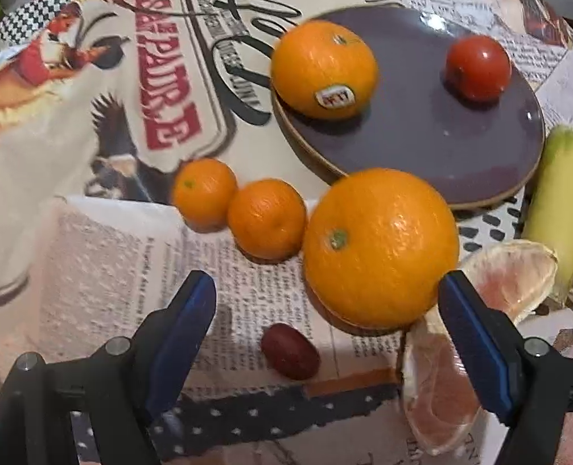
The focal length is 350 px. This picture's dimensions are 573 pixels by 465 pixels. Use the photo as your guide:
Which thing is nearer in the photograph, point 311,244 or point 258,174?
point 311,244

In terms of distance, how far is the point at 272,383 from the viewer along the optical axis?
143 mm

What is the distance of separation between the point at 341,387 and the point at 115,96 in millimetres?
220

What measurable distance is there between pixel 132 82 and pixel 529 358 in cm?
25.6

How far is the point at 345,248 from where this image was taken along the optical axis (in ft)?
0.409

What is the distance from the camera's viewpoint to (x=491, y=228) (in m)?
0.174

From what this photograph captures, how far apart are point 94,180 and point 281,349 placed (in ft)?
0.461

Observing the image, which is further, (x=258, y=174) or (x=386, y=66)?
(x=386, y=66)

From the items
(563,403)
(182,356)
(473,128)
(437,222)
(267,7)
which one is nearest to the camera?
(563,403)

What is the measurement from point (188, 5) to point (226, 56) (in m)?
0.114

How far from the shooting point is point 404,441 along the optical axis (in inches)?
4.96

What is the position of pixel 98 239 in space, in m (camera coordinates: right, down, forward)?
(-0.102, 0.007, 0.171)

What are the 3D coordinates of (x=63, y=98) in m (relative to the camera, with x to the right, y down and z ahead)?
(-0.159, -0.085, 0.194)

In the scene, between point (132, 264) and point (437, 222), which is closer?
point (437, 222)

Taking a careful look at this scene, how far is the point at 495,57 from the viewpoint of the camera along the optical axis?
0.596 feet

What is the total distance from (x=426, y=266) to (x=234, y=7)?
300 millimetres

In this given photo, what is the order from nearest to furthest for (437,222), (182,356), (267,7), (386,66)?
(182,356) < (437,222) < (386,66) < (267,7)

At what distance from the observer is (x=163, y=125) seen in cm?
20.2

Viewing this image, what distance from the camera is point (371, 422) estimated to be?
0.434ft

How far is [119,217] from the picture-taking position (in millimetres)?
180

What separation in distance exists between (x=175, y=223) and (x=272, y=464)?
5.09 inches

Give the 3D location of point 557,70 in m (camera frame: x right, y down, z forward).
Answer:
(0.270, -0.155, 0.243)

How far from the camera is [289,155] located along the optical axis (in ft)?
0.640
